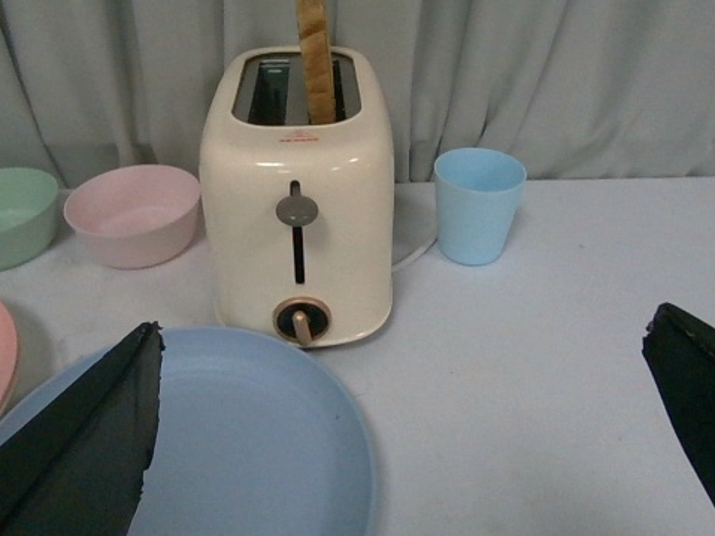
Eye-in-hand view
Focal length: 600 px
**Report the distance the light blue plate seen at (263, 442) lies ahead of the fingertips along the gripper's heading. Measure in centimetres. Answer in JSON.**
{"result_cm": 16.6}

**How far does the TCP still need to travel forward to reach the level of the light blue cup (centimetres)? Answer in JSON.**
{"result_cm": 33.6}

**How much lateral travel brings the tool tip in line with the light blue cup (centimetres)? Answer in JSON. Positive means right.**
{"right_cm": 11.4}

